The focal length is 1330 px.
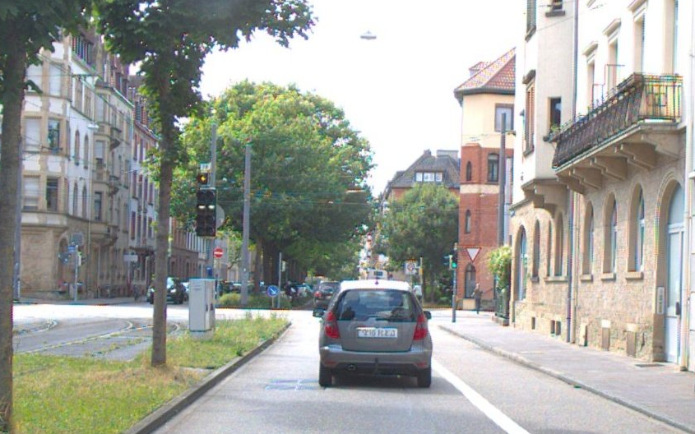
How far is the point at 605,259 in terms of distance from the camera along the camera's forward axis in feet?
110

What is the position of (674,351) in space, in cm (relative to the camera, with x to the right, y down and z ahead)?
(671, 264, 2700)

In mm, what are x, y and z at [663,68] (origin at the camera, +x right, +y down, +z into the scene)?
(6594, -2943, 27596)

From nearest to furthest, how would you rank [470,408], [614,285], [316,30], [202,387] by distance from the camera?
[470,408]
[202,387]
[316,30]
[614,285]

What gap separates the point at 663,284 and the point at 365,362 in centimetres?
1021

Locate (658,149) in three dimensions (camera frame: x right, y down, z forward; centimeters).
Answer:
(612, -128, 2601)

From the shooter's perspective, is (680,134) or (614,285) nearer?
(680,134)

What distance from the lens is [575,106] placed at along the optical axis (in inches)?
1476

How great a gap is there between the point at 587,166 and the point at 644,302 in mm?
5950

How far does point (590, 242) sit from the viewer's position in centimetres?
3655

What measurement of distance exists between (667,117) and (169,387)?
12812 mm

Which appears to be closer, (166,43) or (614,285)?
(166,43)

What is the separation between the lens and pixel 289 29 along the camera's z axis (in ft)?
63.6

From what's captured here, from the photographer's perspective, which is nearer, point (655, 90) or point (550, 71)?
point (655, 90)

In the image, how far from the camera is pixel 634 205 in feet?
100

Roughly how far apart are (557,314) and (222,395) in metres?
24.0

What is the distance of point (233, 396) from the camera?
18.0 metres

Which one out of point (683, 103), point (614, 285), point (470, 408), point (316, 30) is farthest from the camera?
point (614, 285)

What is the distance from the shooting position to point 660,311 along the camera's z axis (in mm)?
27618

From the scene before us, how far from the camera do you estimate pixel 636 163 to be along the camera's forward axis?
28700 millimetres

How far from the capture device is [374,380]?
69.9 feet

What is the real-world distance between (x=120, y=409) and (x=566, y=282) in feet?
86.9

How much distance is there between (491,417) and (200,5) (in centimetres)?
802
